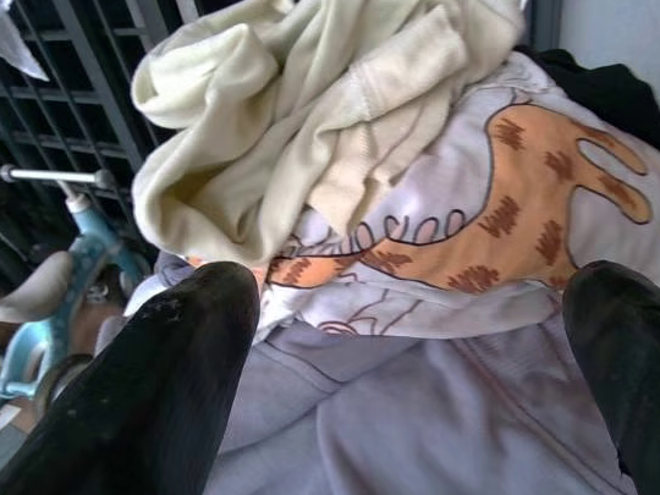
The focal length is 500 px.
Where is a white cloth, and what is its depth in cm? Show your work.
Location: (628, 214)
Edge pixels: (459, 102), (487, 333)
Size in pixels = sqrt((487 - 459)^2 + (333 - 102)^2) = 233 px
Physical size: about 10.0 cm
Depth = focal length * physical size / size in pixels = 500 * 10.0 / 233 = 21.5 cm
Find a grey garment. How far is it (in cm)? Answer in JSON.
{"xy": [368, 445], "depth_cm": 18.6}
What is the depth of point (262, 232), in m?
0.200
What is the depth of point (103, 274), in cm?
122.6
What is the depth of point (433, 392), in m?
0.202
